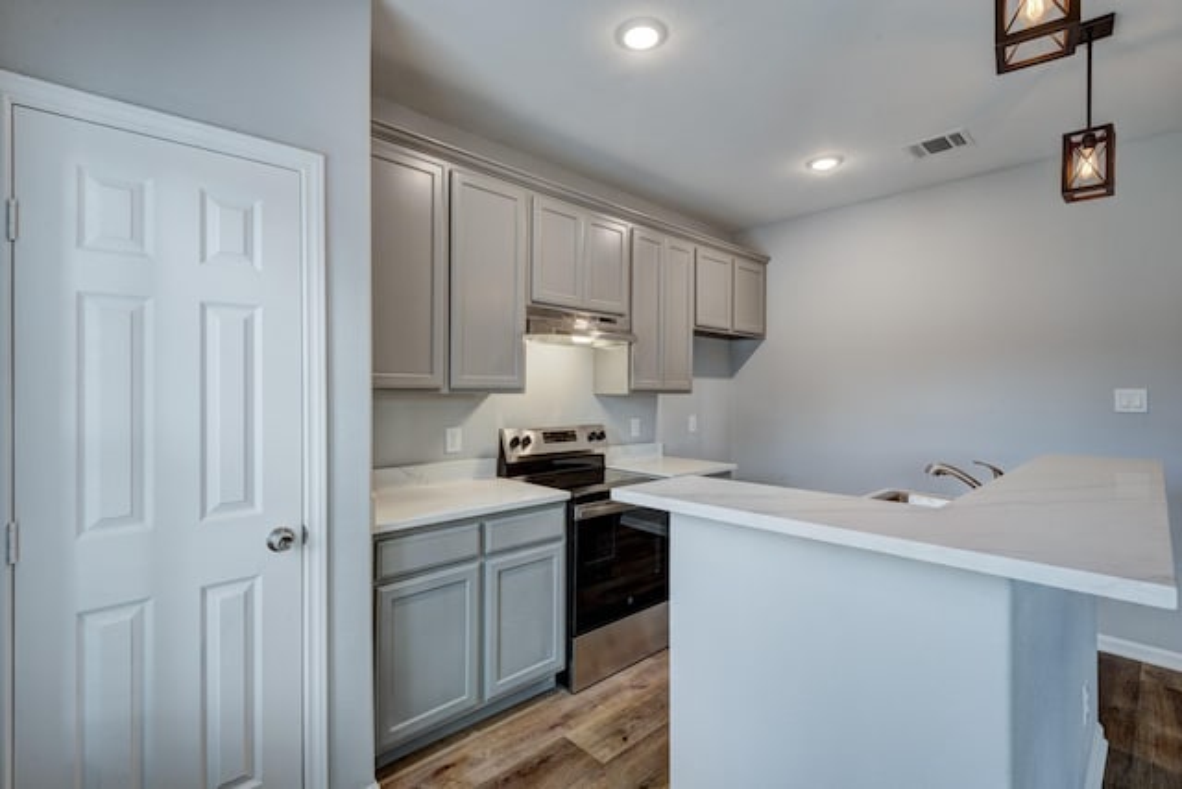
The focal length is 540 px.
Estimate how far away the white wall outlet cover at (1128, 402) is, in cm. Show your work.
Edge pixels: (1113, 400), (1148, 400)
Actual span ≈ 17.5 cm
Apparent span = 1148 - 1113 = 35 px
Distance = focal length * actual span / apparent span = 540 * 17.5 / 35 = 270.0 cm
